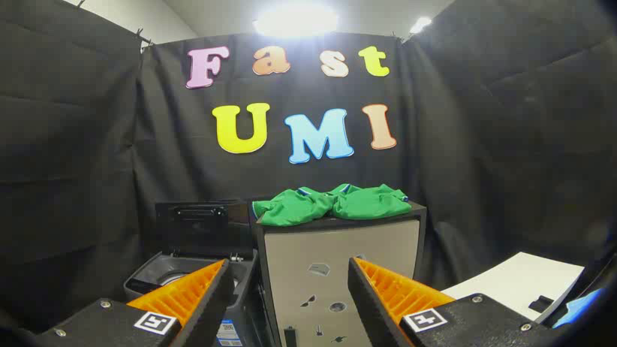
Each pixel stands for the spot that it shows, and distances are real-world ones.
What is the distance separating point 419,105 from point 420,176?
48.9 cm

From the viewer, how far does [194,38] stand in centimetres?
125.2

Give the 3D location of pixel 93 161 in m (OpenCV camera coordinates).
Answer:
(-0.934, -0.045, 0.765)

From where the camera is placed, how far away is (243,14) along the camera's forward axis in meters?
2.479

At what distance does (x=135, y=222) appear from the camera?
996mm

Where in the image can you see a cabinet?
(342,285)

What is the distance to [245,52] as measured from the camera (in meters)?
1.324

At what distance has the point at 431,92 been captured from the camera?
1235 mm

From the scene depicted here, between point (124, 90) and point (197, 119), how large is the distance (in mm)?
479

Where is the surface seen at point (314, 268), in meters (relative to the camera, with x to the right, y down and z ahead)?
(0.015, 0.219, 0.459)

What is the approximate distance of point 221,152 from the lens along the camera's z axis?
1264 millimetres

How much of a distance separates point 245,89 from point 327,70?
1.697ft

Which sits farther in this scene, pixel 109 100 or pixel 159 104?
pixel 159 104

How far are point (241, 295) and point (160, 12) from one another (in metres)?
2.944

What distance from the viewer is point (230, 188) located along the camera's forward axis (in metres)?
1.252

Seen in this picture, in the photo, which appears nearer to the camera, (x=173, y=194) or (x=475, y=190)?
(x=475, y=190)

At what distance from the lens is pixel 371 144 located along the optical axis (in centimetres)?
134.2
